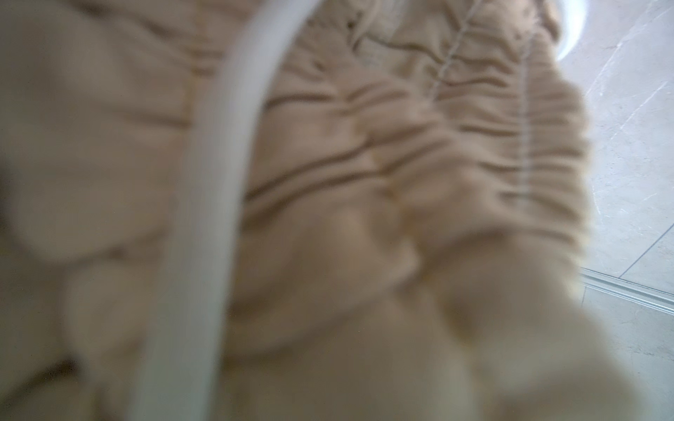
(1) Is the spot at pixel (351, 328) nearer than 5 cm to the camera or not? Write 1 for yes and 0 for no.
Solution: 0
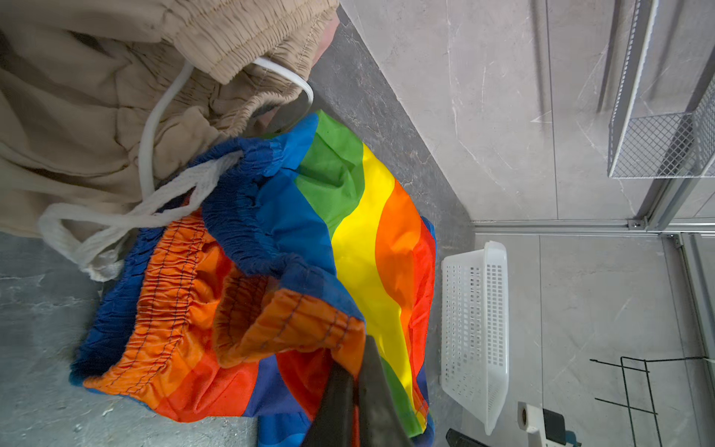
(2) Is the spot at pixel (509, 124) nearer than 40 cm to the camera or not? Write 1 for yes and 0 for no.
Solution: 0
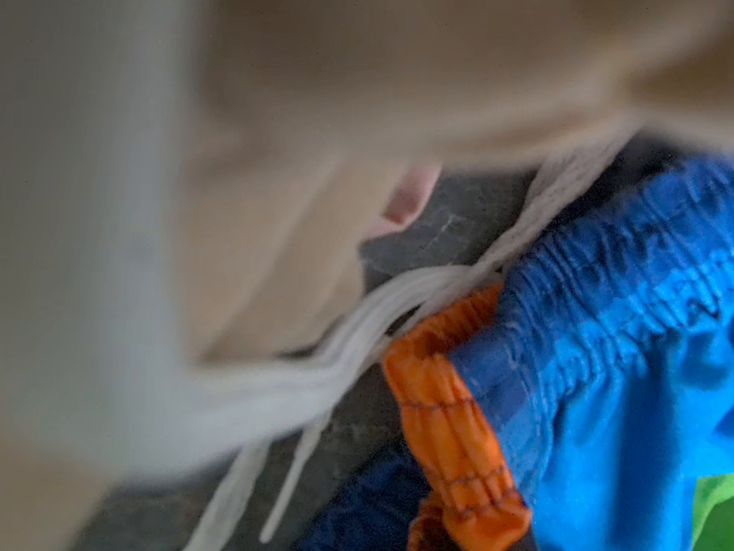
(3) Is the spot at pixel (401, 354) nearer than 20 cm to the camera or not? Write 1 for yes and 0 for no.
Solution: 1
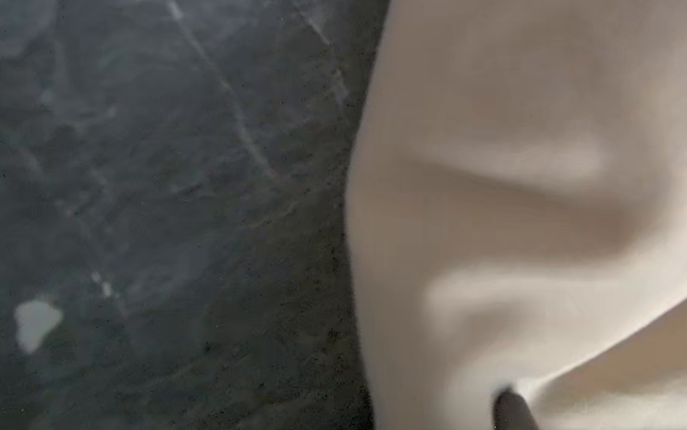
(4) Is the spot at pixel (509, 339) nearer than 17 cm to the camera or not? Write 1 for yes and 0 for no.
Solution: 1
